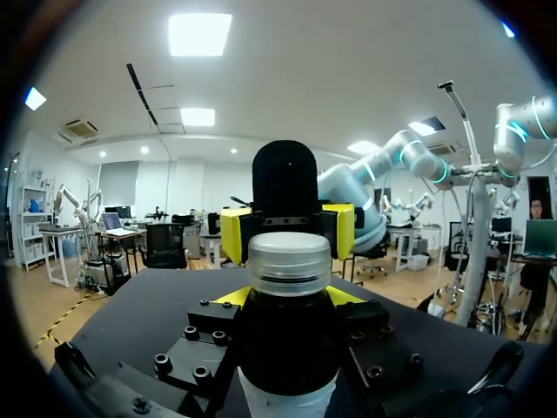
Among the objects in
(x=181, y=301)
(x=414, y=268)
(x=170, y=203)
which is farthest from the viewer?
(x=170, y=203)

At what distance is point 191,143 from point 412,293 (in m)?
4.329

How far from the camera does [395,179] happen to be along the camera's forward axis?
15.348 feet

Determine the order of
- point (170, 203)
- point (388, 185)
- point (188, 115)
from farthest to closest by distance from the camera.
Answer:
1. point (388, 185)
2. point (170, 203)
3. point (188, 115)

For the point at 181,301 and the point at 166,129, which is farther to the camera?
the point at 166,129

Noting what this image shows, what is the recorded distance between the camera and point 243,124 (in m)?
2.587

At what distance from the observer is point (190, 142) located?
281.9cm

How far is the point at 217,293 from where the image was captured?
0.443 m

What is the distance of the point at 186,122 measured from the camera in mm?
2175

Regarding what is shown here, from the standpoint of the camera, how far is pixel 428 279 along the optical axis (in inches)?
92.56

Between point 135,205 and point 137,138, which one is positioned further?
point 135,205

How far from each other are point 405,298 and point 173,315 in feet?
8.331

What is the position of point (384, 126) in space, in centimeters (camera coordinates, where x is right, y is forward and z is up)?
(159.8, 243.0, 145.1)

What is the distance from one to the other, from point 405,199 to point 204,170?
5.342 m

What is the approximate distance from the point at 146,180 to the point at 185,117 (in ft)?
8.259

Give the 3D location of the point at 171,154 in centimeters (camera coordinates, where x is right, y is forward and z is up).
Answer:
(-245.6, 328.6, 133.3)

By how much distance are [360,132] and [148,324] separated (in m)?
3.386

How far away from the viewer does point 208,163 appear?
3.858 meters

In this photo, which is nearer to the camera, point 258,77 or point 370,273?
point 258,77

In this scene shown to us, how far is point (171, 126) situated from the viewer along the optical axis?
228.5 centimetres

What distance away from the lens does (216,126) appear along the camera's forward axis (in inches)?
100.25

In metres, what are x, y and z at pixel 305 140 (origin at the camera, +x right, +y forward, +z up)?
(0.363, 3.234, 1.410)

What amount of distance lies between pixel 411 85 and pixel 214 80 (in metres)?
2.198
